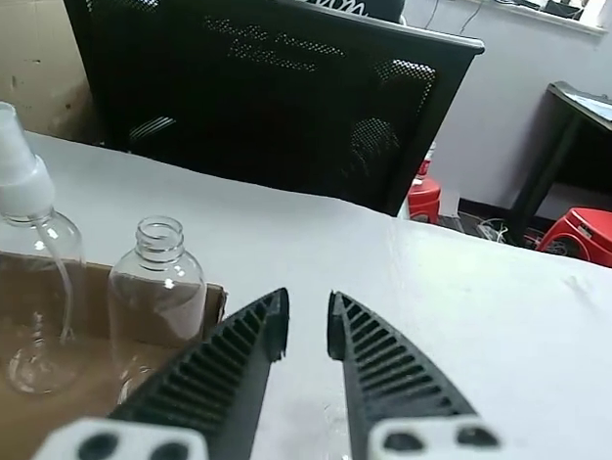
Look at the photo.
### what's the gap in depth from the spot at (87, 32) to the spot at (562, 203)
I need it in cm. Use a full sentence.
The front-to-back separation from the spot at (87, 32) back to the spot at (562, 203) is 150.2 cm.

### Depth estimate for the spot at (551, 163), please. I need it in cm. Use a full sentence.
The estimated depth of the spot at (551, 163) from the camera is 200.6 cm.

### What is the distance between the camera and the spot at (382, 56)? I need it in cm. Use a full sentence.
From where the picture was taken, the spot at (382, 56) is about 52.9 cm away.

